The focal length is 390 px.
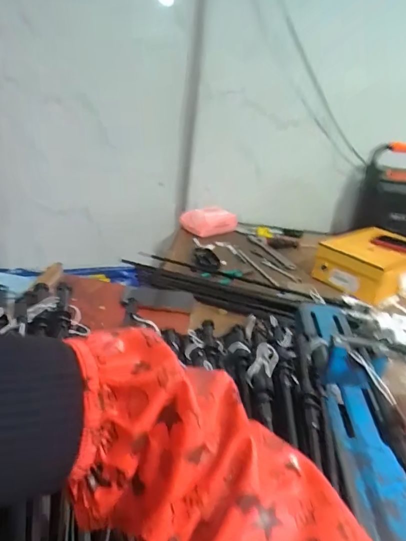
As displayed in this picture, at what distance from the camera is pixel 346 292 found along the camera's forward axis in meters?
1.031

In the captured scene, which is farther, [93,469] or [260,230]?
[260,230]

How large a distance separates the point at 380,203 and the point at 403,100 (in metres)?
0.439

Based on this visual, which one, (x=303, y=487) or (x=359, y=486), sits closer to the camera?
(x=303, y=487)

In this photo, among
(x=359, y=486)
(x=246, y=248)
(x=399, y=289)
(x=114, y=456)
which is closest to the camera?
(x=114, y=456)

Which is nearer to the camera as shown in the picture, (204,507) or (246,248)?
(204,507)

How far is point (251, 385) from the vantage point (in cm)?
49.9

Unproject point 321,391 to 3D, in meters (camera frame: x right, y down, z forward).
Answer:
(0.151, 0.154, 0.499)

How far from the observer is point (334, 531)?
8.48 inches

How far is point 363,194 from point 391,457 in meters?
1.066

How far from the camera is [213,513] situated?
0.712 feet

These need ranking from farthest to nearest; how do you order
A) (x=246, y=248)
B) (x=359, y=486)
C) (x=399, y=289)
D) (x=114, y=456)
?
(x=246, y=248) → (x=399, y=289) → (x=359, y=486) → (x=114, y=456)

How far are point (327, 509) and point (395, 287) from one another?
0.888 m

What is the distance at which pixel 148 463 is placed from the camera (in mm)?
214

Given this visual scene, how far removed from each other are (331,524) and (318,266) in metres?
0.921

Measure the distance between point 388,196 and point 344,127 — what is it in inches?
17.06

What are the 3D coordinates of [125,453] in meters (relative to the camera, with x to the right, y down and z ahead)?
(-0.039, 0.092, 0.197)

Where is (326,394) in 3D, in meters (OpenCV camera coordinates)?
(0.157, 0.158, 0.499)

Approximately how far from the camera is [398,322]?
0.884 meters

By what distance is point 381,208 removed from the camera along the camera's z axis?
134.1 cm

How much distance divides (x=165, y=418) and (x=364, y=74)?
1.521 metres

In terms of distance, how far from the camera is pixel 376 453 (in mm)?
446

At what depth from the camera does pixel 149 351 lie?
8.89 inches
